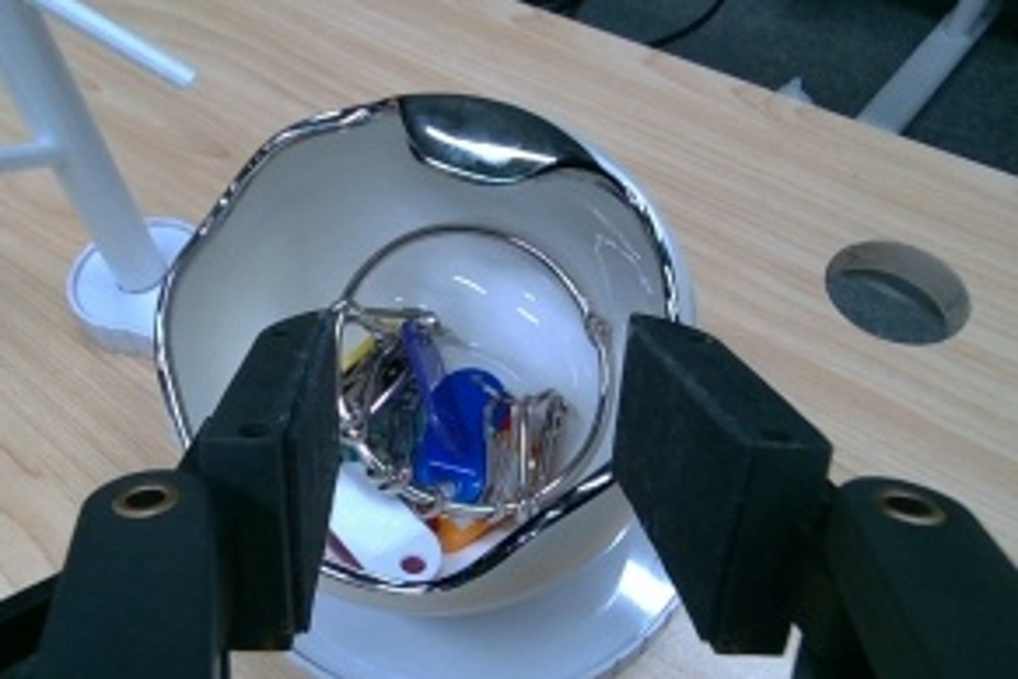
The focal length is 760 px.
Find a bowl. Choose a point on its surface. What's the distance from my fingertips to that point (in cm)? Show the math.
Where the fingertips would meet: at (478, 394), depth ~ 11.2 cm
Bowl: at (428, 215), depth ~ 23.1 cm
Ahead = object depth - fingertip depth = 23.1 - 11.2 = 11.9 cm
Right of the fingertips ~ -0.6 cm
Down from the fingertips ~ -4.7 cm
Total distance = sqrt(ahead**2 + right**2 + down**2) = sqrt(11.9**2 + (-0.6)**2 + (-4.7)**2) = 12.8 cm
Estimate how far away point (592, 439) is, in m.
0.21
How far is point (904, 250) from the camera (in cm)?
29.7
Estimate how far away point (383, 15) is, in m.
0.41
